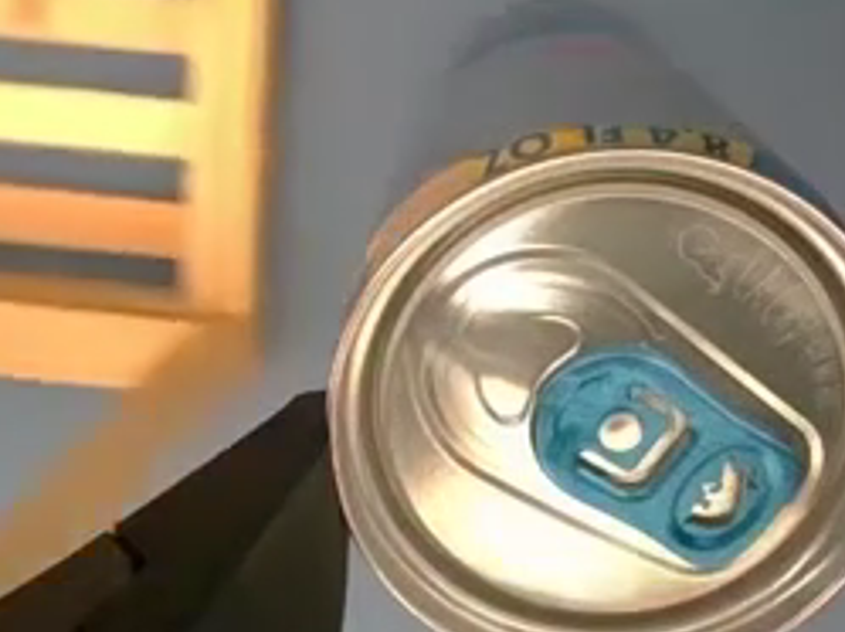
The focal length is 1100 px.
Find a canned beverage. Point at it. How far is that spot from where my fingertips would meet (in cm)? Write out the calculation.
Where the fingertips would meet: at (614, 448), depth ≈ 11.0 cm
Canned beverage: at (626, 395), depth ≈ 9.9 cm
Ahead = object depth − fingertip depth = 9.9 − 11.0 = -1.1 cm
Right of the fingertips ≈ 0.0 cm
Down from the fingertips ≈ -0.7 cm
Straight-line distance = √(ahead² + right² + down²) = √((-1.1)² + 0.0² + (-0.7)²) = 1.3 cm
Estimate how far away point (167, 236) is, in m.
0.289
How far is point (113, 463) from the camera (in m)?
0.217
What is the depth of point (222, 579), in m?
0.068
